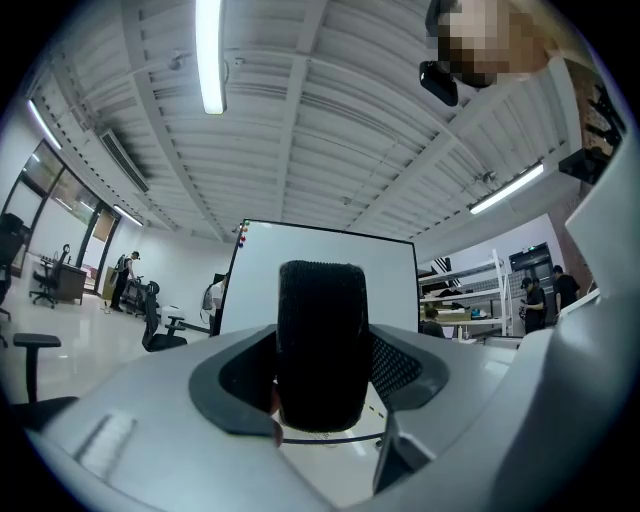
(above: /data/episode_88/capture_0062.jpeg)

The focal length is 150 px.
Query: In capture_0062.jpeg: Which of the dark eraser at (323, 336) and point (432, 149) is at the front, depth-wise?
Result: Checking the dark eraser at (323, 336) against point (432, 149), the one with less depth is the dark eraser at (323, 336).
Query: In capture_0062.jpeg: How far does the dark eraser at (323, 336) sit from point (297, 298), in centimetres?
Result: Taking depth into account, point (297, 298) and the dark eraser at (323, 336) are 3.0 centimetres apart.
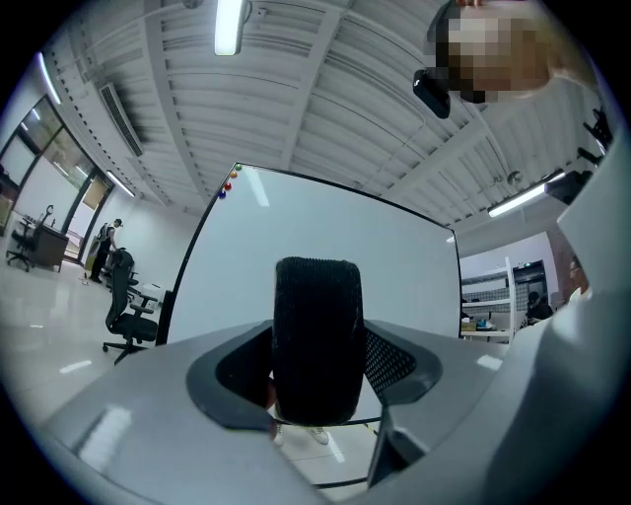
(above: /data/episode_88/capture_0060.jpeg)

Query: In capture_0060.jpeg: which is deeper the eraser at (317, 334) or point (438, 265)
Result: As for the eraser at (317, 334) and point (438, 265), the farther away is point (438, 265).
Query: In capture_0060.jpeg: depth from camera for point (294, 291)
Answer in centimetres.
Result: Point (294, 291) lies at roughly 9.5 centimetres from the camera.
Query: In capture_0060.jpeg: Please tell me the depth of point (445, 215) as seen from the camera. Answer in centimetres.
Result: Looking through the camera, point (445, 215) is about 222.4 centimetres away.
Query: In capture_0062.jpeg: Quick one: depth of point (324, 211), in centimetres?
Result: Point (324, 211) sits 291.3 centimetres from the camera.
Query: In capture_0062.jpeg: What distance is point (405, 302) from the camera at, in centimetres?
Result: Point (405, 302) sits 86.5 centimetres from the camera.
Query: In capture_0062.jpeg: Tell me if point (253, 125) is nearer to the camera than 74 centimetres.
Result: no
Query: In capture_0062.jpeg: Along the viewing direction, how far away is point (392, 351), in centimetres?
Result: As far as I can tell, point (392, 351) is 7.4 centimetres from the camera.
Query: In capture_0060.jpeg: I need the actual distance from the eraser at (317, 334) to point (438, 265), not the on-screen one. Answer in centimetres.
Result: As the crow flies, the eraser at (317, 334) to point (438, 265) is 75.4 centimetres.
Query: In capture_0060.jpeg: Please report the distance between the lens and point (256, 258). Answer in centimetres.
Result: The image puts point (256, 258) at a depth of 45.4 centimetres.
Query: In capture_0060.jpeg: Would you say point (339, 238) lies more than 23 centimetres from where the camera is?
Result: yes
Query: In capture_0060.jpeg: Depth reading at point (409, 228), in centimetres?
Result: Measured from the camera, point (409, 228) is 61.1 centimetres away.
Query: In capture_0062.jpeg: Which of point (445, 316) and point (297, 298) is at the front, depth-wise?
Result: For point (445, 316) versus point (297, 298), closer to the camera is point (297, 298).
